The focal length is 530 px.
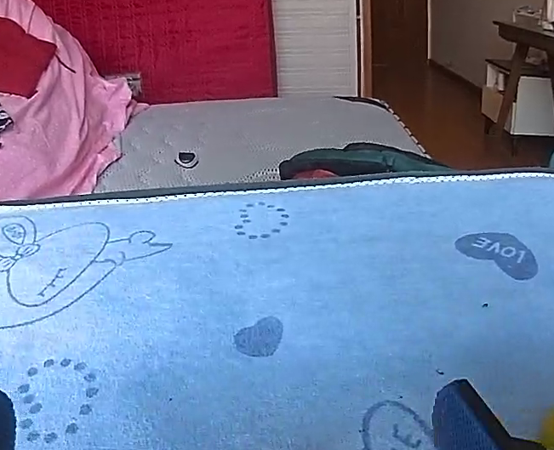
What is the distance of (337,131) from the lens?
1811 millimetres

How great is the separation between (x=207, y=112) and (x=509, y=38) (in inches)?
61.12

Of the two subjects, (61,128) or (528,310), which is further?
(61,128)

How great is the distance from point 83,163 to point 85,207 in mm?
1086

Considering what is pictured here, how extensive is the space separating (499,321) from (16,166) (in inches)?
44.56

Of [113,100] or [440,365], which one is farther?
[113,100]

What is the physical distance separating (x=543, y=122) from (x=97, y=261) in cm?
284.5

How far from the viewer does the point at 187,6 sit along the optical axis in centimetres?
278.8

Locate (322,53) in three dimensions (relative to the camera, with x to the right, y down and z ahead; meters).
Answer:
(0.304, -1.103, 3.249)

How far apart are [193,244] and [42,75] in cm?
146.5

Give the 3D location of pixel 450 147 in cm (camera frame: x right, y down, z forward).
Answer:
(99.4, -44.1, 286.1)

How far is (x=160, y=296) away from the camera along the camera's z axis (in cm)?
36.0

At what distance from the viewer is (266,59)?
115.91 inches

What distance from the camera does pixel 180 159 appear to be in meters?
1.56

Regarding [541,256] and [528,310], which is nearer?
[528,310]

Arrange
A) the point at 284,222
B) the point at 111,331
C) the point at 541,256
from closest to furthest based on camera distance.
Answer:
1. the point at 111,331
2. the point at 541,256
3. the point at 284,222

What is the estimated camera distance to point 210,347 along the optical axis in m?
0.32

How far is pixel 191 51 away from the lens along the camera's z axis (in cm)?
288.4

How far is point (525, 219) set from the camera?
17.88 inches

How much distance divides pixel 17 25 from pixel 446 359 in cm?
188.5

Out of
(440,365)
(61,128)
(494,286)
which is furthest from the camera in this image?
(61,128)

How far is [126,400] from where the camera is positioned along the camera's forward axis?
27.2 cm

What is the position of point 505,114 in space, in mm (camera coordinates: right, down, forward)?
(1257, -604, 2642)
